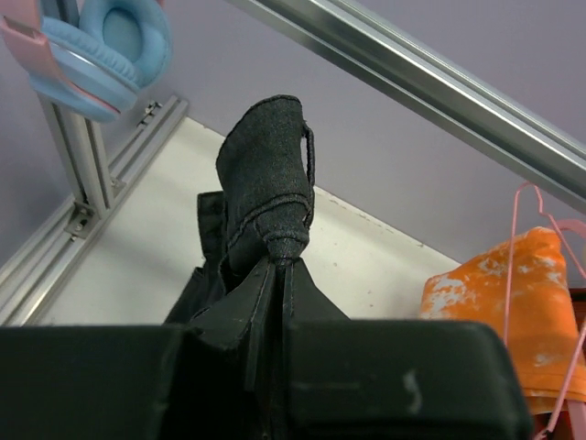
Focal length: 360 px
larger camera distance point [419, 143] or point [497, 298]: point [419, 143]
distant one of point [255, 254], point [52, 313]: point [52, 313]
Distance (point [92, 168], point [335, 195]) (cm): 51.3
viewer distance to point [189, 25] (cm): 62.8
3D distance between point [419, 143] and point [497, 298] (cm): 29.6
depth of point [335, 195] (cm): 83.2
